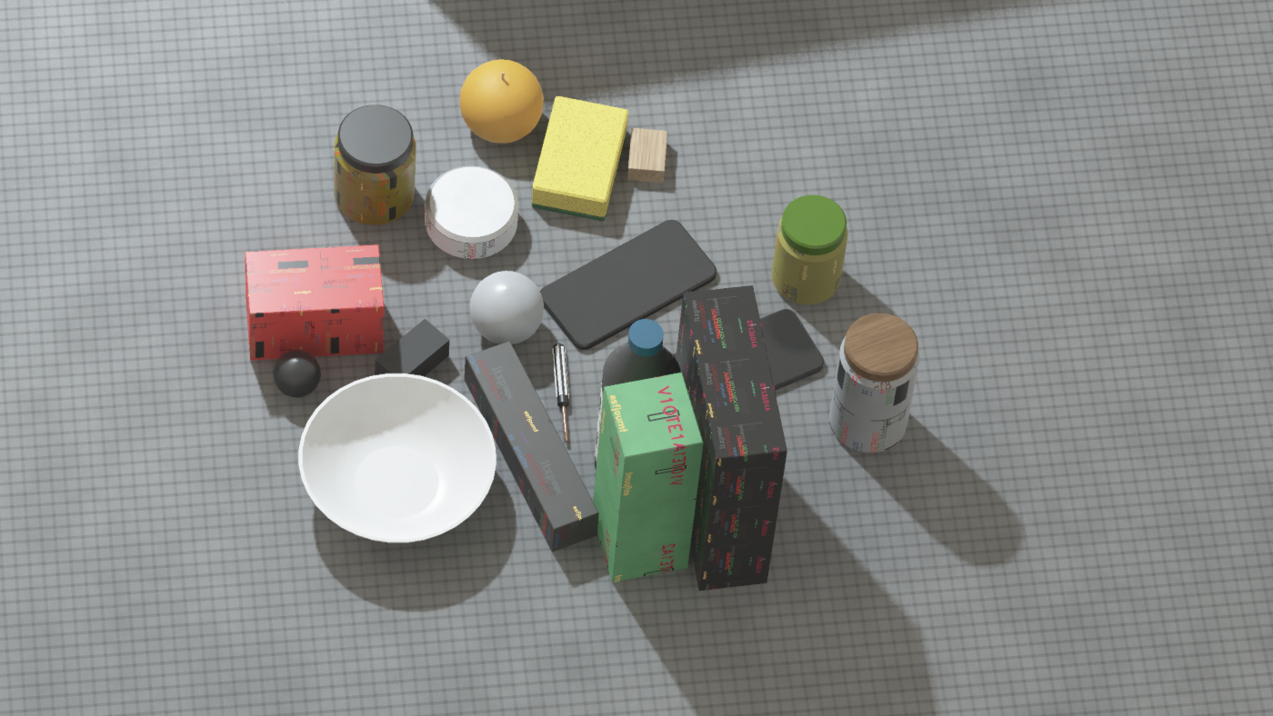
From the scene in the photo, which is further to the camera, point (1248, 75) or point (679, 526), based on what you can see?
point (1248, 75)

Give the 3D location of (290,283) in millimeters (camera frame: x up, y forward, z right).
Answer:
(66, 4593, -308)

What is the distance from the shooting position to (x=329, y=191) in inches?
186.73

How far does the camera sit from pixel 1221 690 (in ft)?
14.809

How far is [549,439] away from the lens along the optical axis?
4.566 metres

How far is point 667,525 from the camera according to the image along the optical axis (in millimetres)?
4476

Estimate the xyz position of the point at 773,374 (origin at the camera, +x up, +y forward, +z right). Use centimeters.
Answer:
(-1.5, 465.3, 12.3)

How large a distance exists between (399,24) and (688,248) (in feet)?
1.203

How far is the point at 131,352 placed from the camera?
15.216ft

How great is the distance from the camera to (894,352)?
452.4 cm

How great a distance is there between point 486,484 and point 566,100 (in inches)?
16.84

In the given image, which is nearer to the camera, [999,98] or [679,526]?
[679,526]

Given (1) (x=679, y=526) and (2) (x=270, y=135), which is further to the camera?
(2) (x=270, y=135)

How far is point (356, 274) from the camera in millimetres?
4602

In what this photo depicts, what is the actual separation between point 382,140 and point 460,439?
0.288 metres

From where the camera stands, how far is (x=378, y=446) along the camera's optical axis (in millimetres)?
4594

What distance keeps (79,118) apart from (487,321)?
45.2 centimetres
